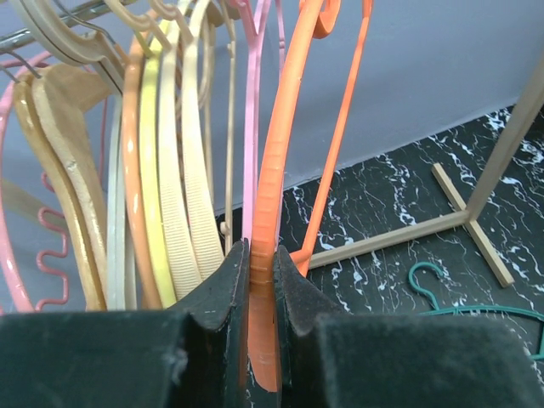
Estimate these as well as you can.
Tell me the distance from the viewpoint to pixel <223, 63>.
about 542mm
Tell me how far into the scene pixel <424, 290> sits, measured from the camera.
about 597mm
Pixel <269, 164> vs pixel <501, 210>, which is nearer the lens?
pixel <269, 164>
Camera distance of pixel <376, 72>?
about 621mm
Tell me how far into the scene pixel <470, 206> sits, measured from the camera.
about 596mm
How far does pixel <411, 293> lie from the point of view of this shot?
about 604mm
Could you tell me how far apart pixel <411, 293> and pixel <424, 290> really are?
about 23mm
